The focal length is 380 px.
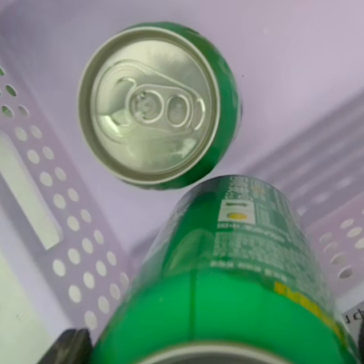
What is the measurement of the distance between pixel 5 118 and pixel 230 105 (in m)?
0.15

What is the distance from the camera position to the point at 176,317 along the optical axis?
0.248ft

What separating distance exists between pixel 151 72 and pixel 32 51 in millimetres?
150

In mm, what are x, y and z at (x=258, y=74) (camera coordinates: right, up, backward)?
(48, 63, -229)

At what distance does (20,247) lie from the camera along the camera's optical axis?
19.1 cm

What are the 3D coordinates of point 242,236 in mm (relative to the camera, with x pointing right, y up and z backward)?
(15, -11, -95)

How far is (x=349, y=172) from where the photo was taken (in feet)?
0.77

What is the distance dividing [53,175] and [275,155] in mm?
137

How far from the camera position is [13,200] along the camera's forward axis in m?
0.20

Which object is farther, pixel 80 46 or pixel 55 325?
pixel 80 46

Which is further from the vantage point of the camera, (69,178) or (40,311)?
(69,178)

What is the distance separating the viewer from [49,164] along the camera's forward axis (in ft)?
0.79

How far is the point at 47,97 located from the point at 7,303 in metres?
0.14

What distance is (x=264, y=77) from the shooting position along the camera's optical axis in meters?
0.23

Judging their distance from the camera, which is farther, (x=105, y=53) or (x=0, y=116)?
(x=0, y=116)

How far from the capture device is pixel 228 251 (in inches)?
3.40

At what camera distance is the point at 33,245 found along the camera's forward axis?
0.645ft
